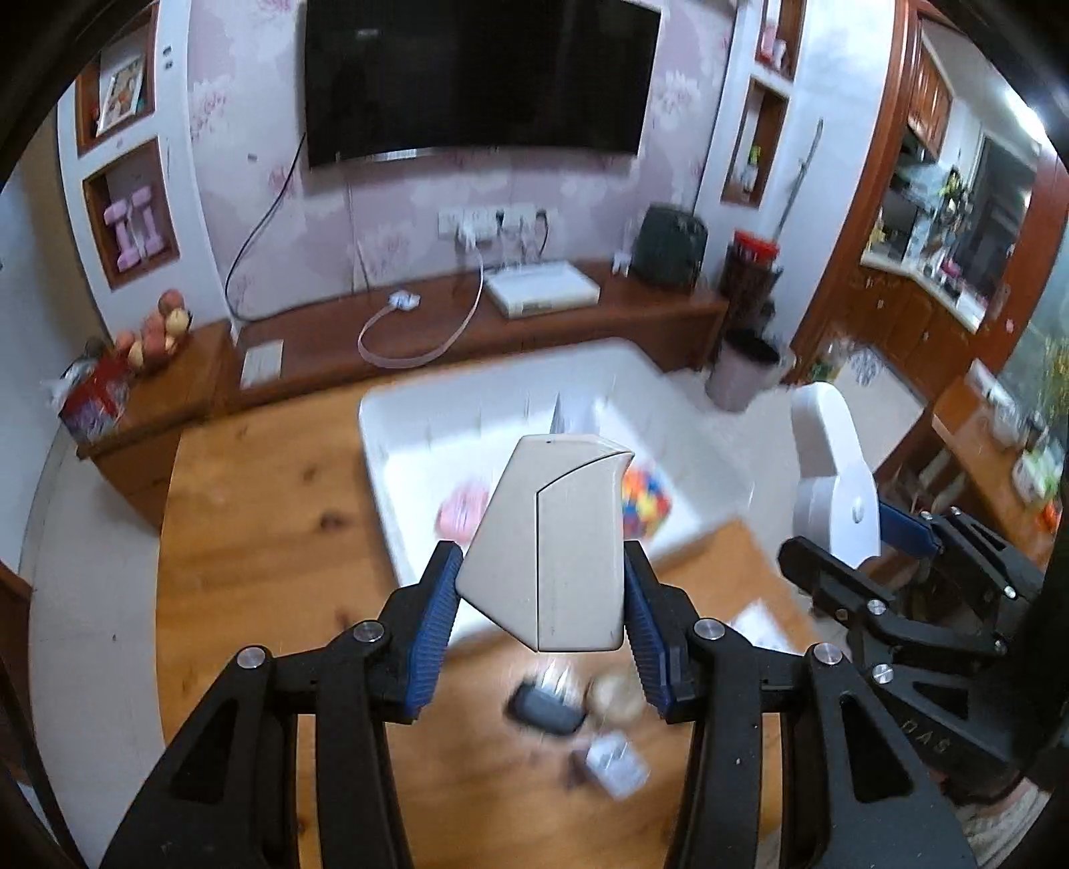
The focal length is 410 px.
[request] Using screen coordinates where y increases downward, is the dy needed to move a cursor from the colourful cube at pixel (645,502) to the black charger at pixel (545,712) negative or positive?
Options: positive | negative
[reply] positive
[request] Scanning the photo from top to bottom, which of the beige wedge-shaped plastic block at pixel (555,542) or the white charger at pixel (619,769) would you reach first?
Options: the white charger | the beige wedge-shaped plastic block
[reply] the beige wedge-shaped plastic block
